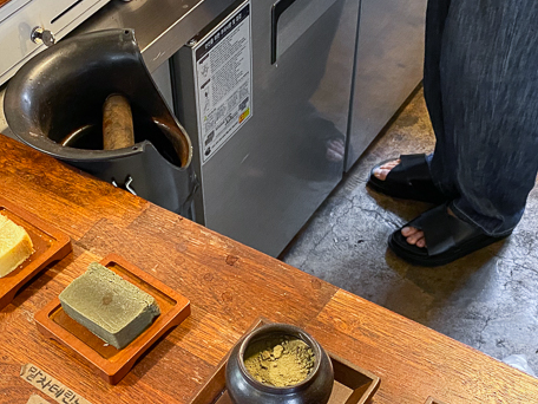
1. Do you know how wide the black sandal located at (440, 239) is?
11.6 cm
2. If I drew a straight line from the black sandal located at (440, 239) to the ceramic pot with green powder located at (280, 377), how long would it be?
121.0 cm
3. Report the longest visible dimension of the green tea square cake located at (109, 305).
7.8 cm
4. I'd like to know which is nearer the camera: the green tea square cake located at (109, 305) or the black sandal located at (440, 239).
the green tea square cake
